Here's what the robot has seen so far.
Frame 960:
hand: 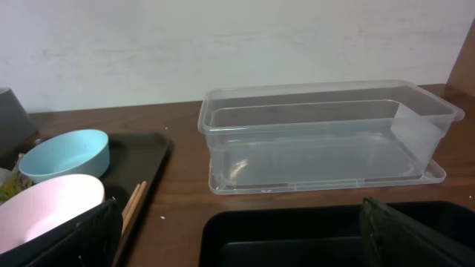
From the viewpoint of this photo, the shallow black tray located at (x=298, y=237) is 26.1 cm away.
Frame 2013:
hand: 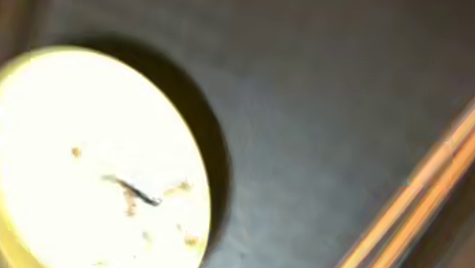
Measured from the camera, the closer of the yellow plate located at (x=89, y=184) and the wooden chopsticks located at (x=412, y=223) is the wooden chopsticks.
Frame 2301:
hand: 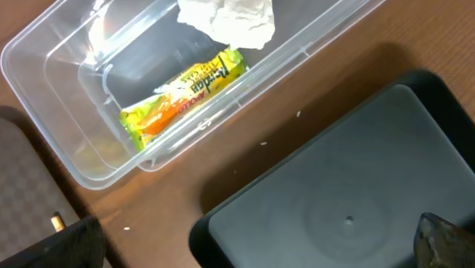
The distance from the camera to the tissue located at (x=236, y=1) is 28.6 cm.
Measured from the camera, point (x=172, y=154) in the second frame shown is 28.1 cm away.
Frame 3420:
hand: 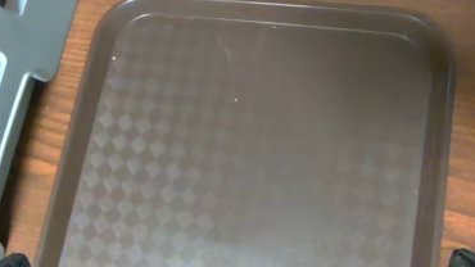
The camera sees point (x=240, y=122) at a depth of 34.5 cm.
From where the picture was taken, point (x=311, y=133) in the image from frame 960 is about 28.8 cm away.
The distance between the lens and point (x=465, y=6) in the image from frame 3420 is 33.2 cm.
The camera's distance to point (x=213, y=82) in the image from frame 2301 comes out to 30.9 cm.
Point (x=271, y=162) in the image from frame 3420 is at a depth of 33.3 cm.
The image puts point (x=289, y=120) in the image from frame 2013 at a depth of 26.5 cm.
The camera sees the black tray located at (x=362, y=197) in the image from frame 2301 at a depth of 30.9 cm.
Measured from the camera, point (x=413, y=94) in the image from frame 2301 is 29.7 cm away.
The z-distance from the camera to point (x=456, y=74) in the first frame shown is 57.9 cm.
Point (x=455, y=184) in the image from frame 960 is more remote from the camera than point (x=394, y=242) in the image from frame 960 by 25.0 cm.
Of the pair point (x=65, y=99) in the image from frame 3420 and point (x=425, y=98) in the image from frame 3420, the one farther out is point (x=65, y=99) in the image from frame 3420.
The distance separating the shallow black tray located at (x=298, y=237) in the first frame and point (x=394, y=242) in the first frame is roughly 21.0 cm.
